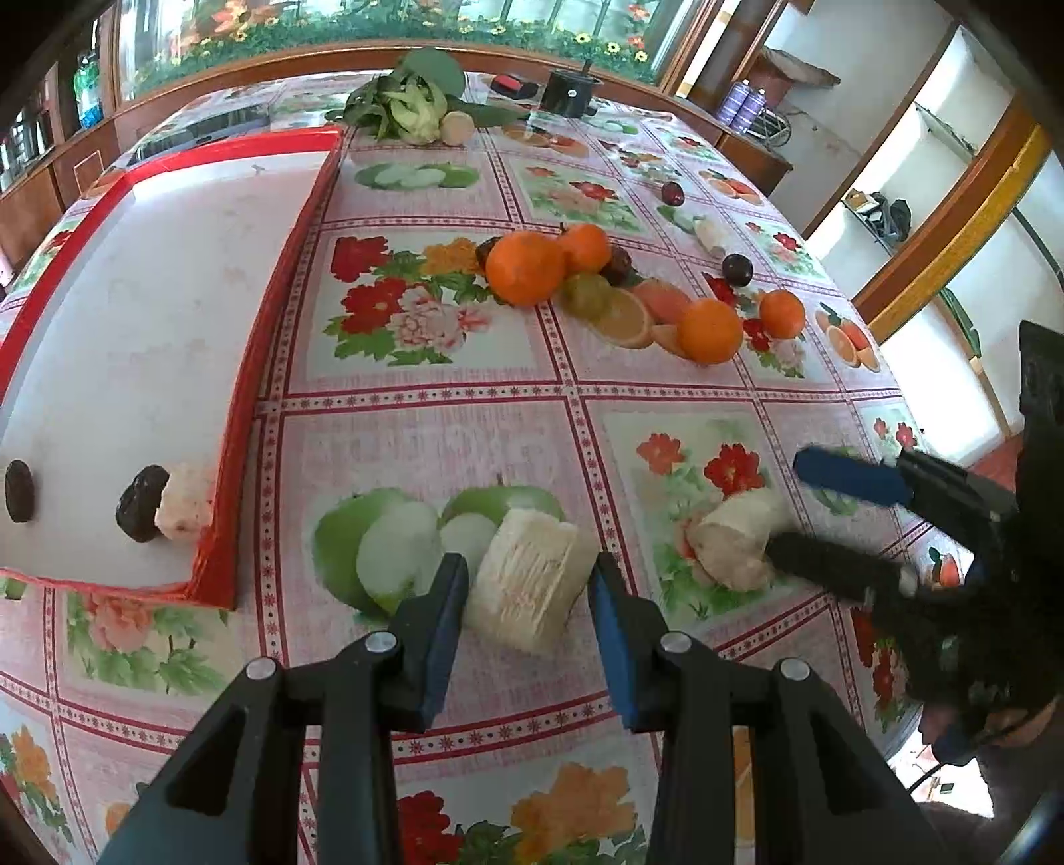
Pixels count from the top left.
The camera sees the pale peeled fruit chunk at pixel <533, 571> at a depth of 103 millimetres.
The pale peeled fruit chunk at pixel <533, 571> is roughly 27 millimetres across.
